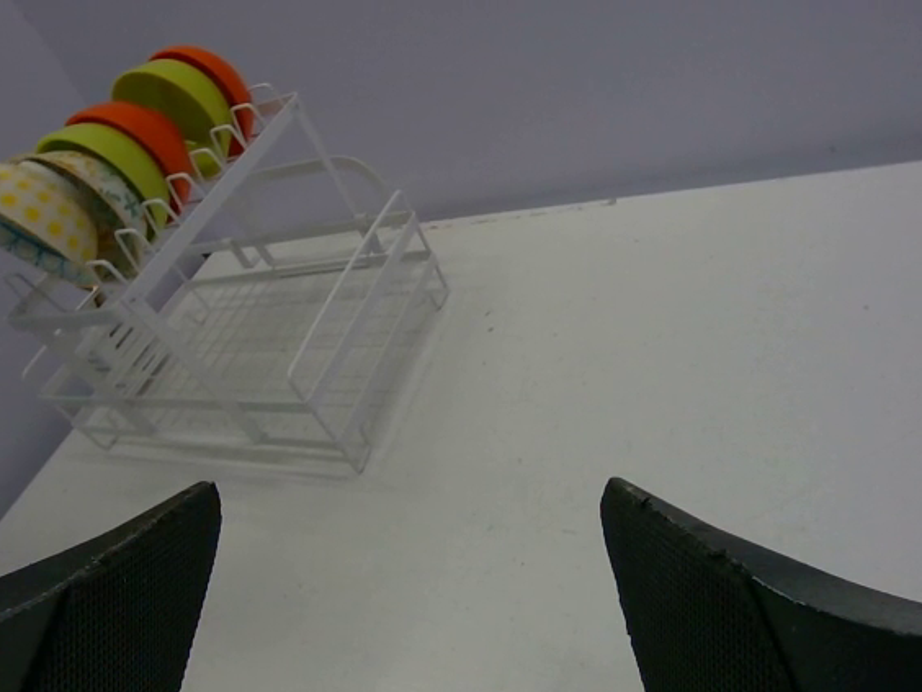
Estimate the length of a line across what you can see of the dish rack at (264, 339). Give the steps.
Actual span ≈ 51.3 cm
Opposite edges: (96, 442), (405, 203)
Apparent span = √((405 - 96)² + (442 - 203)²) = 391 px
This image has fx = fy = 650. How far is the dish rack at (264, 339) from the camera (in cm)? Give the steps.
Depth = focal length × actual span / apparent span = 650 × 51.3 / 391 = 85.3 cm
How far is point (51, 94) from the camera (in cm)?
86.5
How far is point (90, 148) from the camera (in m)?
0.48
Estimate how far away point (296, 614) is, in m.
0.52
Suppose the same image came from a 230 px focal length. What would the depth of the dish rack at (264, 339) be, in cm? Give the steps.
Depth = focal length × actual span / apparent span = 230 × 51.3 / 391 = 30.2 cm
